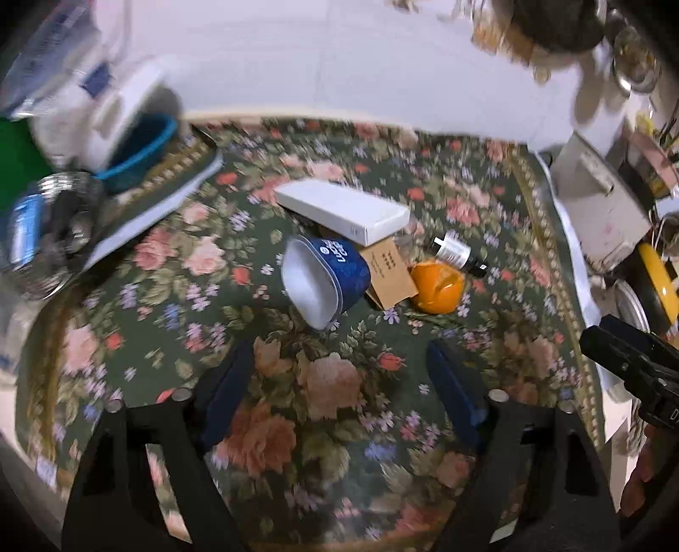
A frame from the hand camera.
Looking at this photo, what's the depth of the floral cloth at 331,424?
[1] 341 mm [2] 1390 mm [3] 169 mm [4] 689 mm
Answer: 3
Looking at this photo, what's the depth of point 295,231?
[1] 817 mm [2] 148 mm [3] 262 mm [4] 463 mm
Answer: 3
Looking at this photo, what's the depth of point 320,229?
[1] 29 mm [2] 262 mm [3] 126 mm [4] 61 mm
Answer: 2
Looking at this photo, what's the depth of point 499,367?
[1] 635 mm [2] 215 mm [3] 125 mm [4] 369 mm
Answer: 2
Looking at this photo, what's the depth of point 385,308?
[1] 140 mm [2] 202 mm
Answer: 2
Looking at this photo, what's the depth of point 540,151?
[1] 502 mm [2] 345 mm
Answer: 2
